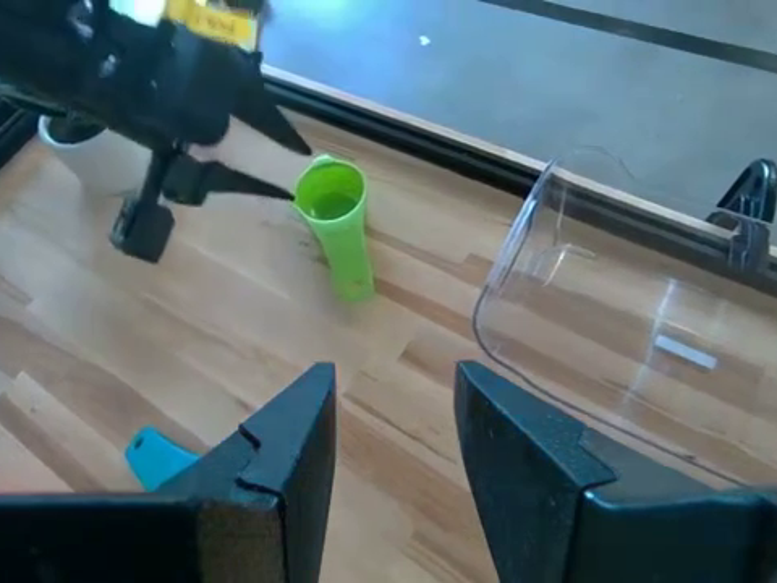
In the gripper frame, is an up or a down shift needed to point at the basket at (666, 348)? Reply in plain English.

In the gripper's own frame, pointing straight at the basket at (666, 348) requires the gripper to move down.

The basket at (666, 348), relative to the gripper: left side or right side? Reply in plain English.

For alignment with the basket at (666, 348), the direction of travel is right.

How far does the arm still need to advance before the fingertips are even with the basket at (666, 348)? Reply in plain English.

The basket at (666, 348) lies ahead of the gripper tips, along the gripper axis, by 25.3 cm.

